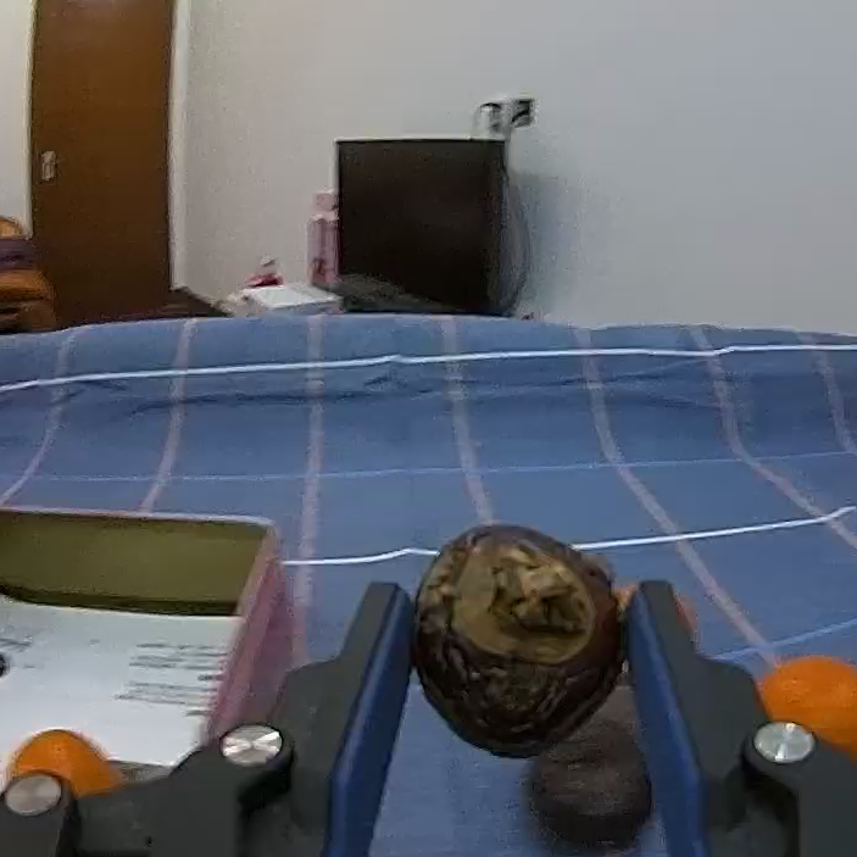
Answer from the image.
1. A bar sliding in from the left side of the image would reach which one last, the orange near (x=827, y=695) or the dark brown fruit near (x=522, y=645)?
The orange
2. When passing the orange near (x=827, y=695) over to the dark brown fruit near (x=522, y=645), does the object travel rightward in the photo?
No
